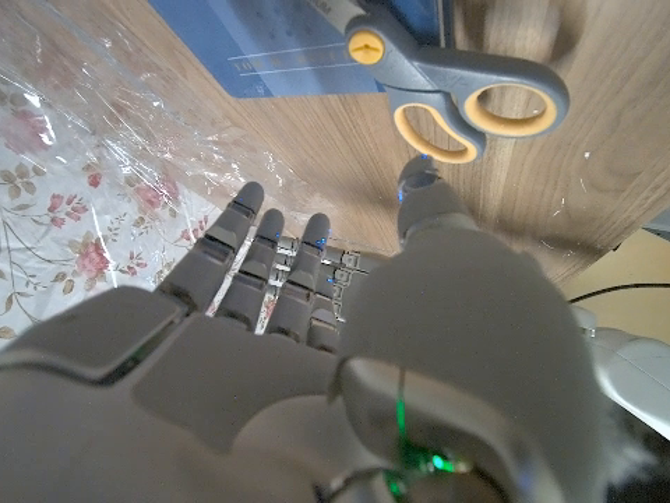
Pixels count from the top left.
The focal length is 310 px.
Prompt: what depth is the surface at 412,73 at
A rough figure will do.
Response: ~16 cm

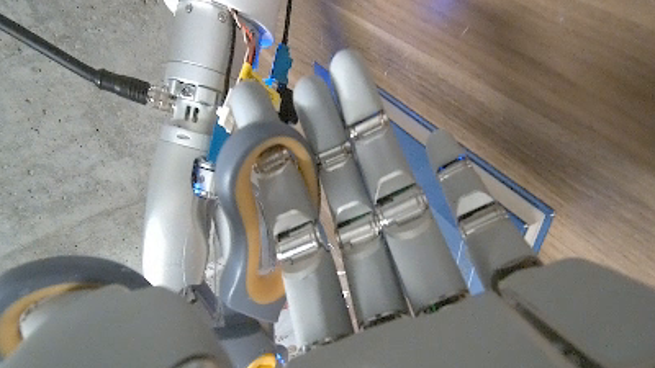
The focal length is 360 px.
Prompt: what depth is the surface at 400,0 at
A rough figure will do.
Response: ~25 cm

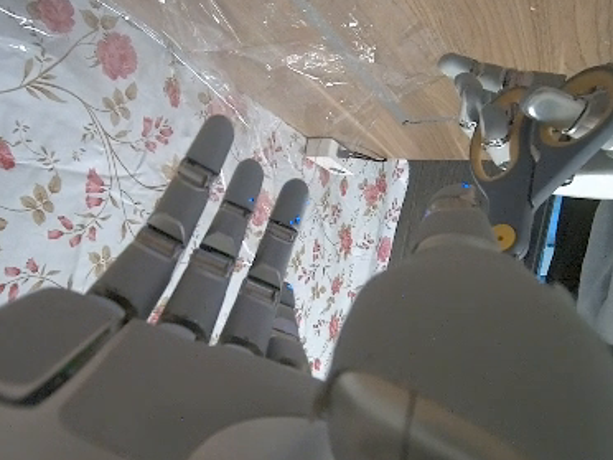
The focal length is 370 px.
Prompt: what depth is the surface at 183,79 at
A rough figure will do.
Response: ~65 cm

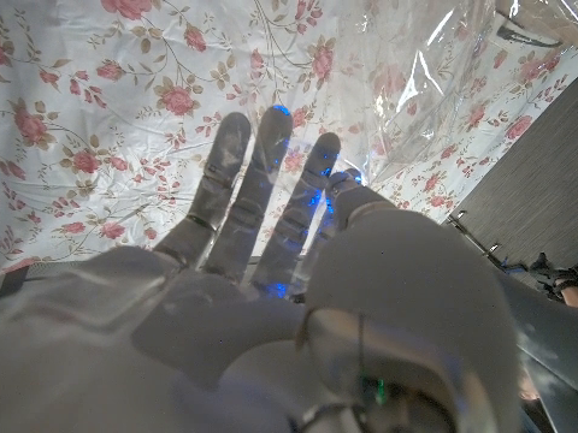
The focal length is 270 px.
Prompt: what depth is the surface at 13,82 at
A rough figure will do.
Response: ~48 cm

